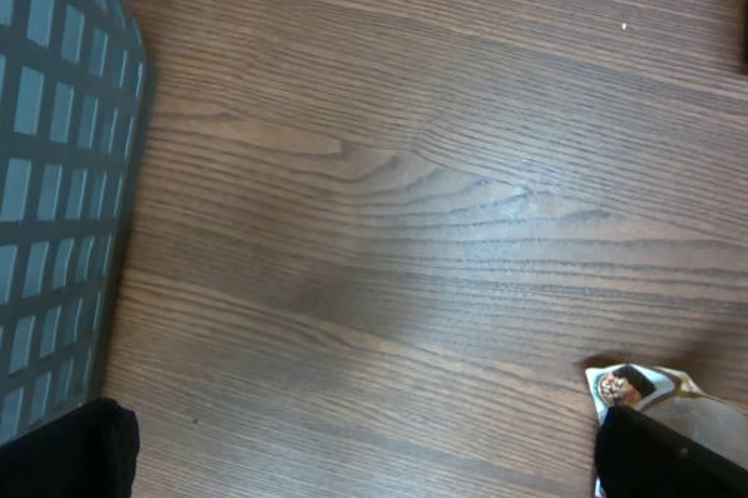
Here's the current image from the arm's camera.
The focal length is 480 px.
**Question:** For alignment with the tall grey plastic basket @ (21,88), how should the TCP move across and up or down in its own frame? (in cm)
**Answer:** 14 to the left, 5 up

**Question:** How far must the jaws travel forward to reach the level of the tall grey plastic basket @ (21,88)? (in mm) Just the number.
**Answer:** 132

